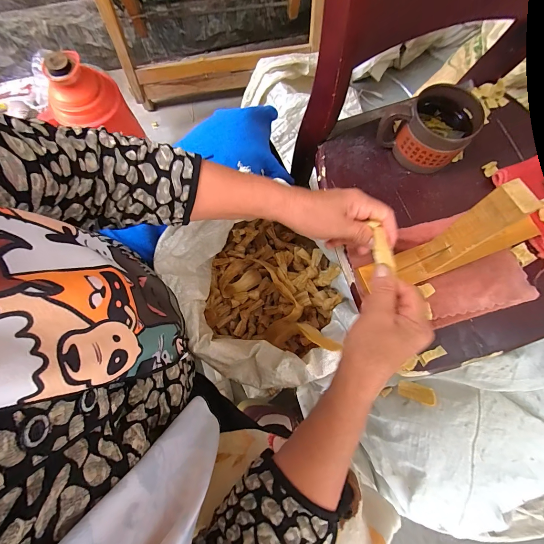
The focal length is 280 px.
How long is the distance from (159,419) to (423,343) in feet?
0.860

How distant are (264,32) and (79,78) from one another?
2.457ft

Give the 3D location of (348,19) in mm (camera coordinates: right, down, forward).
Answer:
(80, -264, 295)

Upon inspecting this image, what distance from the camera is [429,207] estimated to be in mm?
424

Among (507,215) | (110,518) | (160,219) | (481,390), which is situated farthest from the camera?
(481,390)

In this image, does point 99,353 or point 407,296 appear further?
point 407,296

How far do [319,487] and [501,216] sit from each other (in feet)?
0.924

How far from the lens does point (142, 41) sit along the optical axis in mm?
955

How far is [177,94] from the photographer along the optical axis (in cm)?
94.3

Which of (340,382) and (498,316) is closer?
(340,382)

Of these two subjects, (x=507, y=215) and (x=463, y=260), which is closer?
(x=507, y=215)

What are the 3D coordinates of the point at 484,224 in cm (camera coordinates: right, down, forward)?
(20.2, -4.5, 26.9)

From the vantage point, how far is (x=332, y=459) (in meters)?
0.235

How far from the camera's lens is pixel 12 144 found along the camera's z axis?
0.195 meters

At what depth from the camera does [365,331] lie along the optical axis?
25.3cm

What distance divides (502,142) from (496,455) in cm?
52.1

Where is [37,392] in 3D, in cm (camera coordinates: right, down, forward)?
(-11.7, 6.0, 14.1)

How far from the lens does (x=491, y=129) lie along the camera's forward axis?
47.6cm

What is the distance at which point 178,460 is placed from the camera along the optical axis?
24.3cm

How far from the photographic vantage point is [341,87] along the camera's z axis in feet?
1.202

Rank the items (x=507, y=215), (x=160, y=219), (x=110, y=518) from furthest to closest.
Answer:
(x=160, y=219)
(x=507, y=215)
(x=110, y=518)

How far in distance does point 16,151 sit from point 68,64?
53.8 centimetres

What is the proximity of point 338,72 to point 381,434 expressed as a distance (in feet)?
1.897
